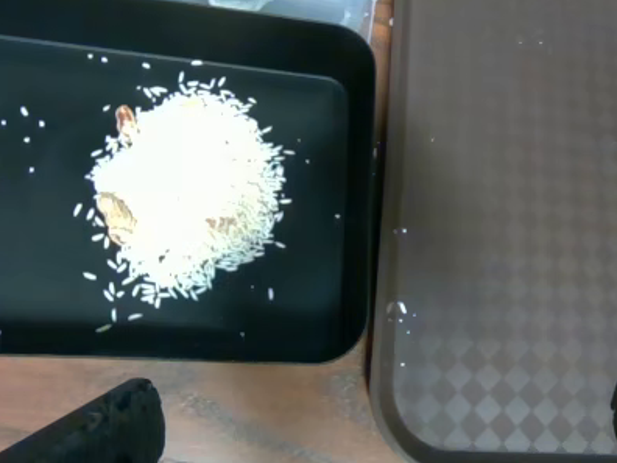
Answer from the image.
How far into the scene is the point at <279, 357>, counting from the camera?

10.7 in.

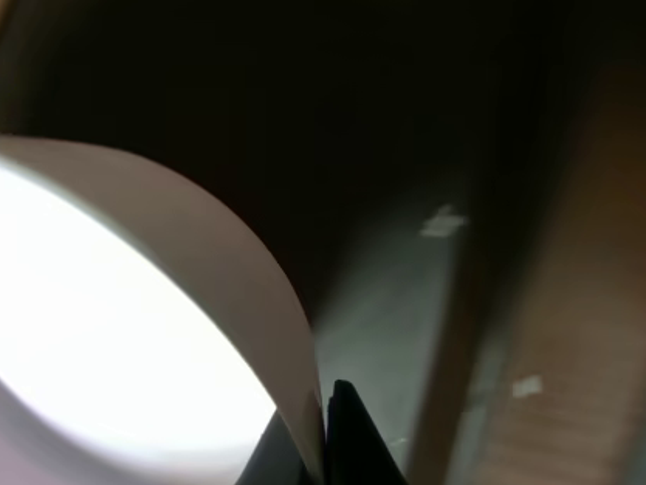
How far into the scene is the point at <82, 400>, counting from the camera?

5.1 in.

